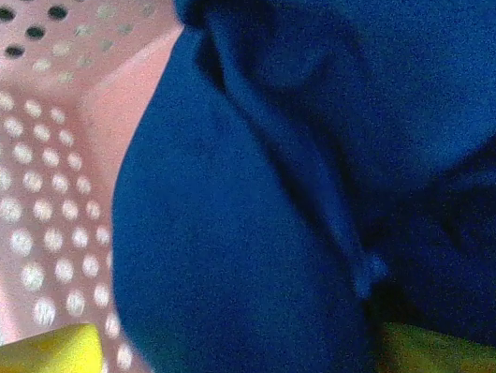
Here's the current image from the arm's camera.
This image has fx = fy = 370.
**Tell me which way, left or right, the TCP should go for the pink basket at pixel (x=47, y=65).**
left

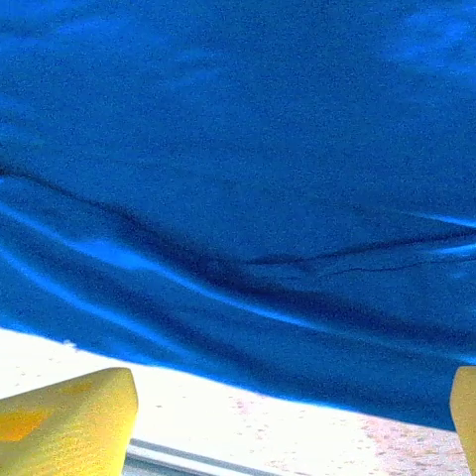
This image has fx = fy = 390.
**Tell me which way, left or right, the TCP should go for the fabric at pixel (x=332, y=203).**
right

